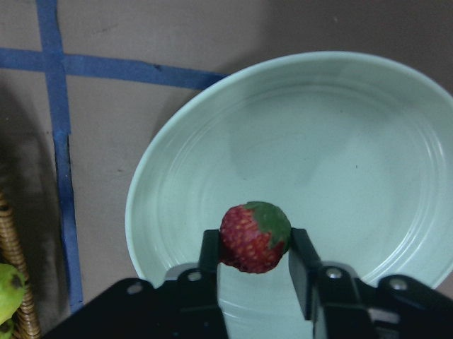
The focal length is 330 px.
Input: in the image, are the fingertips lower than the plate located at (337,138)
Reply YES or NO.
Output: YES
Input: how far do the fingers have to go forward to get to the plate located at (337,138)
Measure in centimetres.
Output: 3.3 centimetres
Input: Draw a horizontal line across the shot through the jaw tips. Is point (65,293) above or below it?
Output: below
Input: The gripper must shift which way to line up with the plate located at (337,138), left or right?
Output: right
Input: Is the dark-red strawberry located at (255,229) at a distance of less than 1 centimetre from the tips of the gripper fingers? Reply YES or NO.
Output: NO
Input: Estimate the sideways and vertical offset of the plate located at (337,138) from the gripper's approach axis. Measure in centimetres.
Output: right 4.5 centimetres, up 5.0 centimetres
